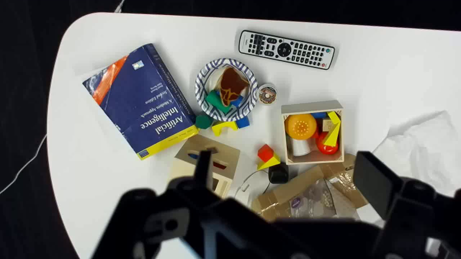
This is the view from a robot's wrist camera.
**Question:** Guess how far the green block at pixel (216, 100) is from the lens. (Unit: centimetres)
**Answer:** 63.2 centimetres, roughly.

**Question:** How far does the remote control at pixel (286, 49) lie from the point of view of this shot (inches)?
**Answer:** Its depth is about 22.8 inches.

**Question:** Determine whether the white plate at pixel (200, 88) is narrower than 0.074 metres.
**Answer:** no

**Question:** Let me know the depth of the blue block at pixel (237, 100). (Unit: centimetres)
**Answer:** Close to 64.2 centimetres.

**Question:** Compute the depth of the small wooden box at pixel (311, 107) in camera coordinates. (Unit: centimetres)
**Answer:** Close to 60.3 centimetres.

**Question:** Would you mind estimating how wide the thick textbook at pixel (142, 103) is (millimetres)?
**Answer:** I'd estimate 192 millimetres.

